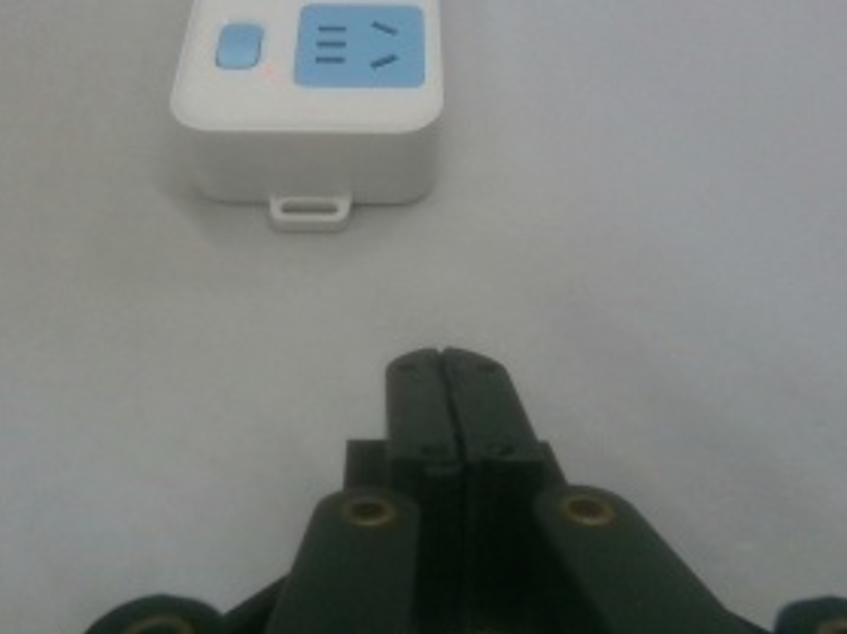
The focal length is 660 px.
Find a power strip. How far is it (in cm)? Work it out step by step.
Location: (308, 92)
Edge pixels: (174, 112), (441, 112)
Apparent size = 441 - 174 = 267 px
True size ≈ 6.7 cm
Depth = focal length × true size / apparent size = 660 × 6.7 / 267 = 16.6 cm
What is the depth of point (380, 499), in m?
0.075
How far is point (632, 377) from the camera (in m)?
0.164
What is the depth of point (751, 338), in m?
0.169
